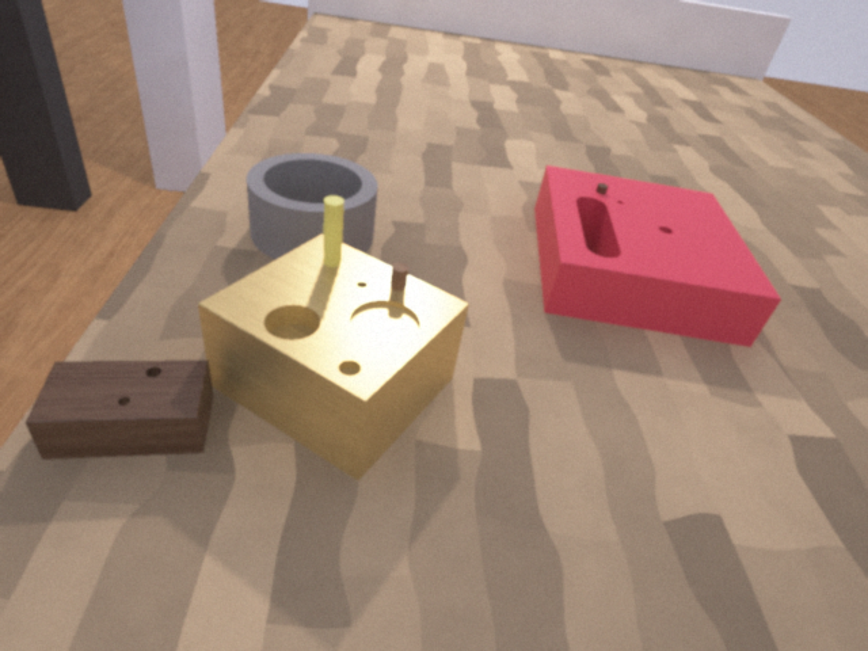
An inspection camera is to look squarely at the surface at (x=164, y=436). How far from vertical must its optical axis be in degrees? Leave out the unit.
90
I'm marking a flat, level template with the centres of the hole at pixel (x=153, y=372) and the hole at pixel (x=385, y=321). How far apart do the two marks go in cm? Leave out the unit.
12.0
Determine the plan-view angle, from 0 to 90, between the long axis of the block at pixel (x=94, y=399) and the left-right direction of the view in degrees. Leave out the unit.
9
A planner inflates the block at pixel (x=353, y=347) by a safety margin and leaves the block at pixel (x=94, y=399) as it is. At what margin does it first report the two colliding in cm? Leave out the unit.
0.4
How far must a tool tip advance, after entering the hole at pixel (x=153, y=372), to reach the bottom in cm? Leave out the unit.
0.5
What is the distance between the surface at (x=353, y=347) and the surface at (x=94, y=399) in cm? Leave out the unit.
12.9
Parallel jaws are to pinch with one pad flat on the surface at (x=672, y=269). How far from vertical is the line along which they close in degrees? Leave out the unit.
0
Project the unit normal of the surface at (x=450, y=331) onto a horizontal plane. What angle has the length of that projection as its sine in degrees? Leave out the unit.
89
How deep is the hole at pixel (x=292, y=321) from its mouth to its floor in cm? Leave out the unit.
1.3
